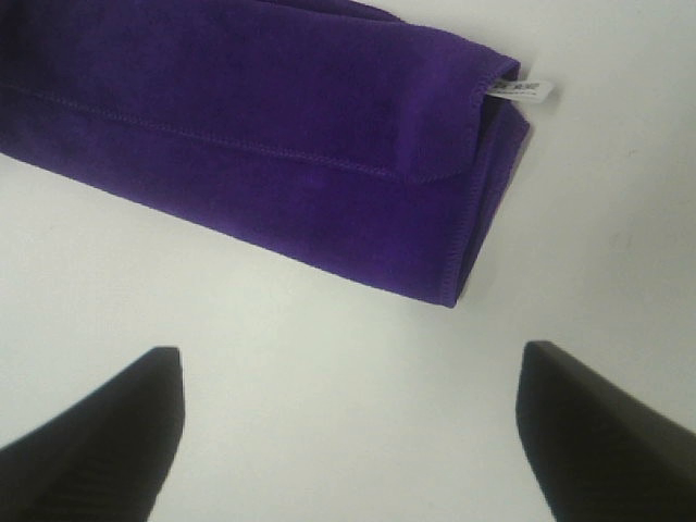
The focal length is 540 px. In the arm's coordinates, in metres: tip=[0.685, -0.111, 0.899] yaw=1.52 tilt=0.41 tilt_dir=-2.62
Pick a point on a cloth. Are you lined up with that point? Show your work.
Cloth: pixel (327, 133)
Going straight down, the gripper lands at: (411, 299)
Gap right in the picture ≈ -0.039 m
Gap up in the picture ≈ 0.081 m
Picture right, in the arm's axes = (cos(yaw), sin(yaw)) = (cos(1.52), sin(1.52)) = (0.051, 0.999)
Picture up, in the arm's axes = (-sin(yaw), cos(yaw)) = (-0.999, 0.051)
Move = gap right * picture right + gap up * picture up = -0.039 * (0.051, 0.999) + 0.081 * (-0.999, 0.051) = (-0.083, -0.035) m
Goal = tip + move = (0.685, -0.111) + (-0.083, -0.035) = (0.602, -0.146) m
Length of the move = sqrt((-0.083)^2 + (-0.035)^2) = 0.090 m
Lined up (within 0.02 m)? 0.090 >= 0.02, so no
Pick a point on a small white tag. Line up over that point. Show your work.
Small white tag: pixel (533, 91)
Going straight down, the gripper lands at: (411, 299)
Gap right in the picture ≈ 0.056 m
Gap up in the picture ≈ 0.101 m
Picture right, in the arm's axes = (cos(yaw), sin(yaw)) = (cos(1.52), sin(1.52)) = (0.051, 0.999)
Picture up, in the arm's axes = (-sin(yaw), cos(yaw)) = (-0.999, 0.051)
Move = gap right * picture right + gap up * picture up = 0.056 * (0.051, 0.999) + 0.101 * (-0.999, 0.051) = (-0.098, 0.061) m
Goal = tip + move = (0.685, -0.111) + (-0.098, 0.061) = (0.587, -0.050) m
Length of the move = sqrt((-0.098)^2 + 0.061^2) = 0.115 m
Lined up before moving (within 0.02 m)? 0.115 >= 0.02, so no
